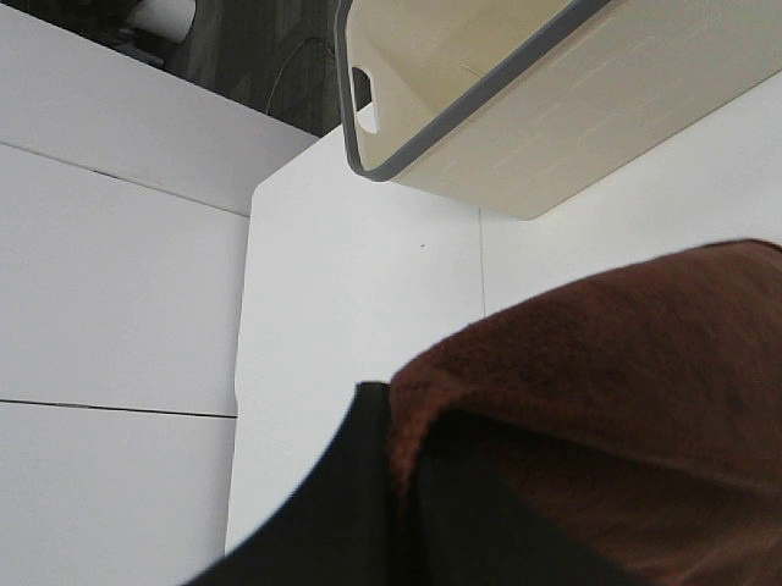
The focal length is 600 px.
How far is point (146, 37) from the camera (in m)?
4.284
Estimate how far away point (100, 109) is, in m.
1.111
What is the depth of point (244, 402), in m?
1.035
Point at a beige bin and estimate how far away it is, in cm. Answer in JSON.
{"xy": [511, 103], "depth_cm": 45.2}
